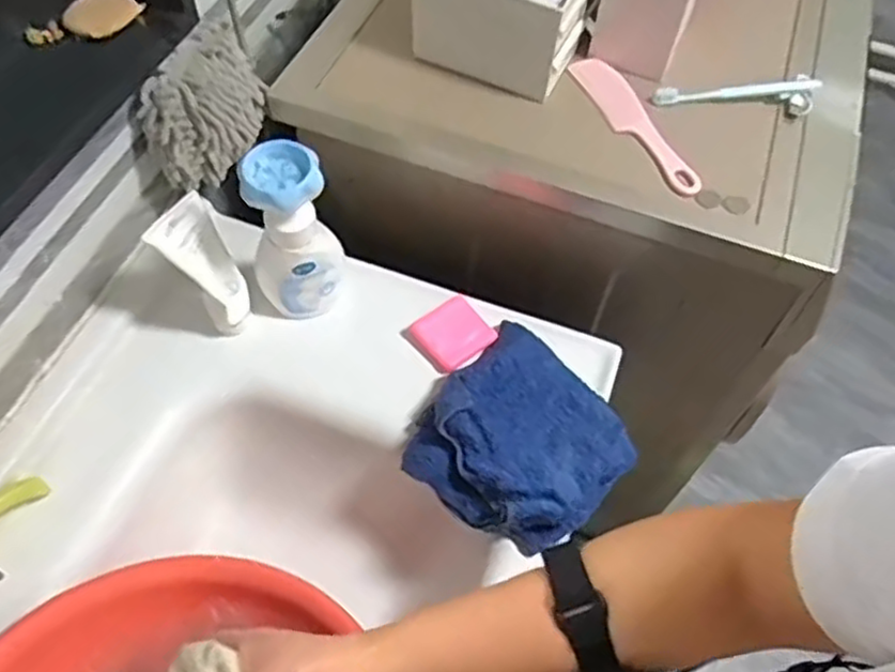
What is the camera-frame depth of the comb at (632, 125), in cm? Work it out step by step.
Edge pixels: (584, 59), (690, 198)
True span across the view ≈ 18.7 cm
Span in pixels = √((690 - 584)² + (198 - 59)²) = 175 px
Focal length ≈ 750 px
Distance = focal length × true span / span in pixels = 750 × 18.7 / 175 = 80.1 cm
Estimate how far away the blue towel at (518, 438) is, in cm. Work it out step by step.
Edge pixels: (443, 380), (595, 513)
True span across the view ≈ 19.0 cm
Span in pixels = √((595 - 443)² + (513 - 380)²) = 202 px
Distance = focal length × true span / span in pixels = 750 × 19.0 / 202 = 70.5 cm
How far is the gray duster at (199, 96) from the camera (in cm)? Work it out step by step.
Edge pixels: (249, 60), (155, 165)
True span across the view ≈ 13.9 cm
Span in pixels = √((249 - 155)² + (165 - 60)²) = 141 px
Distance = focal length × true span / span in pixels = 750 × 13.9 / 141 = 73.9 cm
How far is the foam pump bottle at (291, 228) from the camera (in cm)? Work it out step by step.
Edge pixels: (275, 139), (311, 318)
True span across the view ≈ 17.5 cm
Span in pixels = √((311 - 275)² + (318 - 139)²) = 183 px
Distance = focal length × true span / span in pixels = 750 × 17.5 / 183 = 71.7 cm
